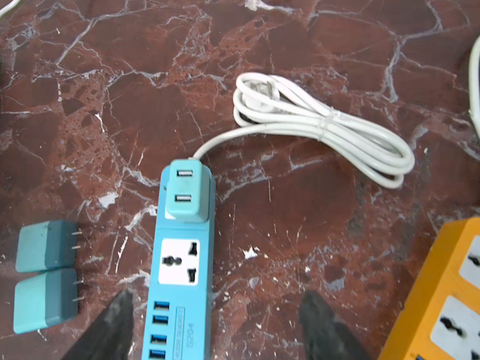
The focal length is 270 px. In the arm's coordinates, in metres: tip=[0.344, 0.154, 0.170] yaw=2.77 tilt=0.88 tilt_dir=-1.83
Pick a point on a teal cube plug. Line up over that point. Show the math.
Teal cube plug: pixel (47, 239)
Going straight down, the gripper lands at: (239, 286)
Gap right in the image ≈ -0.180 m
Gap up in the image ≈ 0.037 m
Image right, in the arm's axes = (cos(yaw), sin(yaw)) = (cos(2.77), sin(2.77)) = (-0.932, 0.363)
Image up, in the arm's axes = (-sin(yaw), cos(yaw)) = (-0.363, -0.932)
Move = gap right · image right + gap up · image up = -0.180 · (-0.932, 0.363) + 0.037 · (-0.363, -0.932) = (0.154, -0.100) m
New position = tip + move = (0.344, 0.154) + (0.154, -0.100) = (0.498, 0.054) m
Distance to move = √(0.154² + (-0.100)²) = 0.184 m
Lined up already (within 0.02 m)? 0.184 ≥ 0.02, so no
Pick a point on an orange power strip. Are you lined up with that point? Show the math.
Orange power strip: pixel (450, 338)
Going straight down, the gripper lands at: (239, 286)
Gap right in the image ≈ 0.148 m
Gap up in the image ≈ -0.028 m
Image right, in the arm's axes = (cos(yaw), sin(yaw)) = (cos(2.77), sin(2.77)) = (-0.932, 0.363)
Image up, in the arm's axes = (-sin(yaw), cos(yaw)) = (-0.363, -0.932)
Move = gap right · image right + gap up · image up = 0.148 · (-0.932, 0.363) + (-0.028) · (-0.363, -0.932) = (-0.128, 0.080) m
New position = tip + move = (0.344, 0.154) + (-0.128, 0.080) = (0.216, 0.234) m
Distance to move = √((-0.128)² + 0.080²) = 0.151 m
Lined up (within 0.02 m)? 0.151 ≥ 0.02, so no
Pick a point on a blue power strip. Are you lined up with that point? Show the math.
Blue power strip: pixel (179, 302)
Going straight down, the gripper lands at: (239, 286)
Gap right in the image ≈ -0.048 m
Gap up in the image ≈ -0.010 m
Image right, in the arm's axes = (cos(yaw), sin(yaw)) = (cos(2.77), sin(2.77)) = (-0.932, 0.363)
Image up, in the arm's axes = (-sin(yaw), cos(yaw)) = (-0.363, -0.932)
Move = gap right · image right + gap up · image up = -0.048 · (-0.932, 0.363) + (-0.010) · (-0.363, -0.932) = (0.048, -0.008) m
New position = tip + move = (0.344, 0.154) + (0.048, -0.008) = (0.392, 0.146) m
Distance to move = √(0.048² + (-0.008)²) = 0.049 m
Lined up (within 0.02 m)? 0.049 ≥ 0.02, so no
